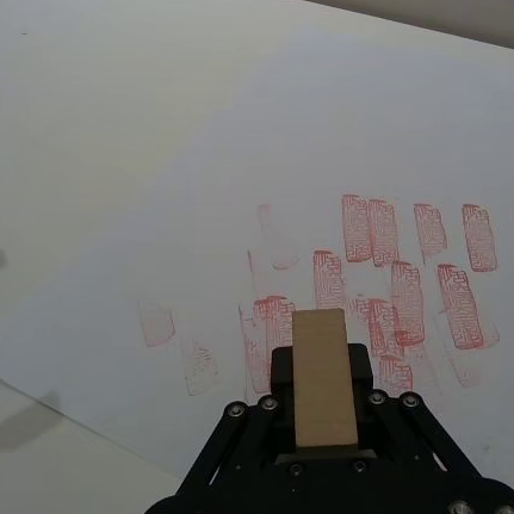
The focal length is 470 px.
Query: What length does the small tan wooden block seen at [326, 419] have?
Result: 0.045 meters
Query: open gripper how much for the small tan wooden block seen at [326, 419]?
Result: 0.019 meters
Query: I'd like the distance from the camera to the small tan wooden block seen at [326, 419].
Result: 0.146 meters
